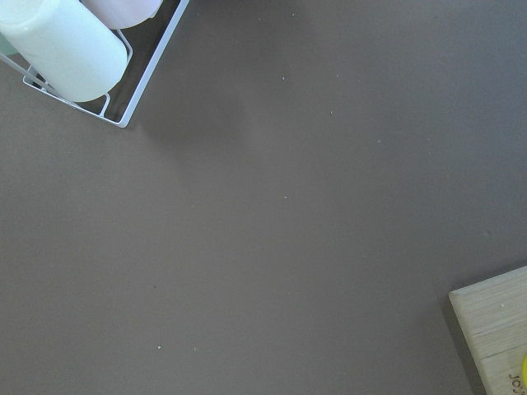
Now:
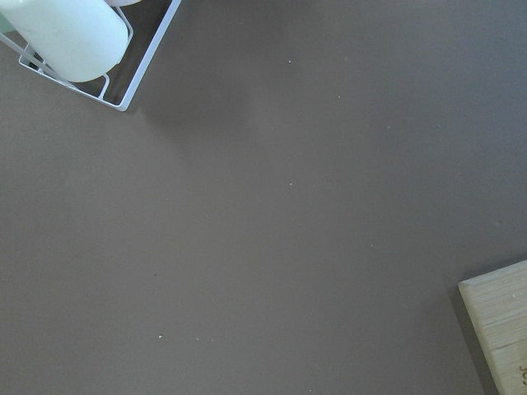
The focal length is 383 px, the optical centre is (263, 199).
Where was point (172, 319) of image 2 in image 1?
[170, 329]
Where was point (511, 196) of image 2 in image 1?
[500, 207]
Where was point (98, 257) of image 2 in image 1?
[98, 269]
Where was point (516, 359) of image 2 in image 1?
[506, 367]
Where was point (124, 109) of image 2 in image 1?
[124, 125]
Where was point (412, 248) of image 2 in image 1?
[404, 258]
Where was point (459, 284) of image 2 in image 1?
[450, 294]
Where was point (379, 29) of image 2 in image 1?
[369, 47]
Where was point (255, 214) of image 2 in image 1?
[251, 226]
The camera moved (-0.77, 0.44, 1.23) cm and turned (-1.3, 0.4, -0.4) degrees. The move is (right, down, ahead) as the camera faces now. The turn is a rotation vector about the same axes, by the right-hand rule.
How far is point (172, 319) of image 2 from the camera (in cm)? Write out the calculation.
Match in image 1: (170, 329)
Lens distortion: small
Without the rotation = (170, 329) rotated by (1.3, -0.4, 0.4) degrees = (167, 319)
Parallax in x = 167 - 172 = -5 px, too small to triangulate
Estimated depth ≈ 38.9 cm
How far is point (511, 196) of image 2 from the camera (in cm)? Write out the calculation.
Match in image 1: (500, 207)
Lens distortion: small
Without the rotation = (500, 207) rotated by (1.3, -0.4, 0.4) degrees = (496, 200)
Parallax in x = 496 - 511 = -15 px
Pixels from centre = 496 - 263 = 233 px
Depth = (focal length · move right - pixels from centre · move ahead) / parallax = (383 · (-0.77) - 233 · 1.23) / (-15) = (-294.91 - 286.59) / (-15) = -581.5 / (-15) = 38.8 cm
